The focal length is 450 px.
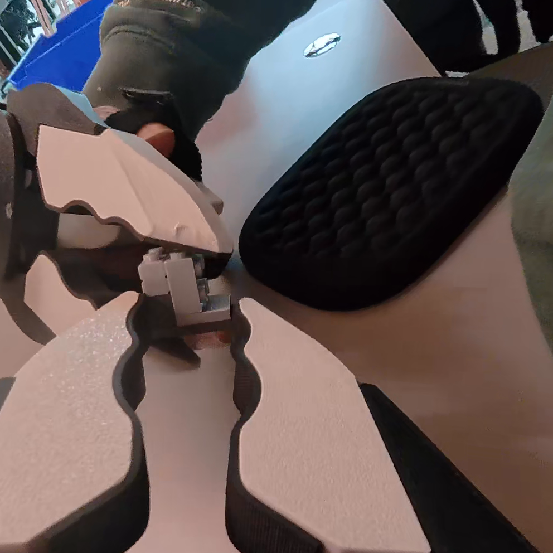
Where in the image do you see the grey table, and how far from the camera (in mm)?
(439, 378), 217 mm

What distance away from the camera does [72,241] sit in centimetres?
18.9

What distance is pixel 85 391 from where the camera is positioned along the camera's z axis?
0.081 meters

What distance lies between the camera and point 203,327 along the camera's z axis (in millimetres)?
129

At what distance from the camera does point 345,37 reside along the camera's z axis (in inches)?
18.84

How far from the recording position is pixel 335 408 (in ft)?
0.288

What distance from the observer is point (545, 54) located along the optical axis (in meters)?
0.377

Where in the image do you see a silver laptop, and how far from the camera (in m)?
[323,48], 0.483 m

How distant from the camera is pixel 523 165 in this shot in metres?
0.255
